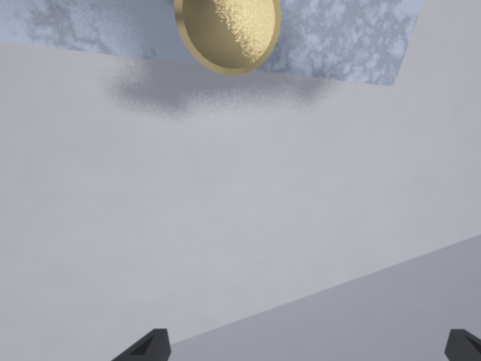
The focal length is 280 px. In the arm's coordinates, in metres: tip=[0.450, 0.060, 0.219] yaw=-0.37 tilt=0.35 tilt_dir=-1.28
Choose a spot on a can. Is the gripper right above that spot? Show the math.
Can: at (228, 27)
Spot straight below the gripper: (236, 116)
Error right in the picture: about -0.009 m
Error up in the picture: about 0.088 m
Picture right, in the arm's axes = (cos(yaw), sin(yaw)) = (cos(-0.37), sin(-0.37)) = (0.932, -0.362)
Picture up, in the arm's axes = (-sin(yaw), cos(yaw)) = (0.362, 0.932)
Move = error right * picture right + error up * picture up = -0.009 * (0.932, -0.362) + 0.088 * (0.362, 0.932) = (0.023, 0.085) m
New position = tip + move = (0.450, 0.060) + (0.023, 0.085) = (0.473, 0.145) m
Length of the move = sqrt(0.023^2 + 0.085^2) = 0.088 m
Lined up (within 0.02 m)? 0.088 >= 0.02, so no
